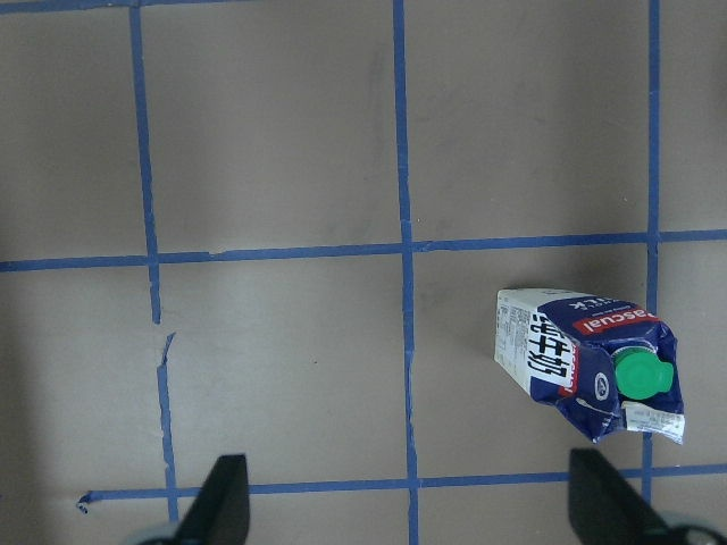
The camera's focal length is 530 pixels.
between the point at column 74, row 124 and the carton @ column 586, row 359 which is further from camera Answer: the point at column 74, row 124
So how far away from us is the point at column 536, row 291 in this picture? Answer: 48.7 centimetres
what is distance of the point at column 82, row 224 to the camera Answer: 50.3 centimetres
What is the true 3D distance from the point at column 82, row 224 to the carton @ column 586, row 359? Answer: 45.9 centimetres
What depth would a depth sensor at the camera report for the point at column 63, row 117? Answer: 49.2 centimetres
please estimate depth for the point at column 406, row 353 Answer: 51.9 centimetres
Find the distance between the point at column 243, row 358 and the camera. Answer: 51.9 centimetres
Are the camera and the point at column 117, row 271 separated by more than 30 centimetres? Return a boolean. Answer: true
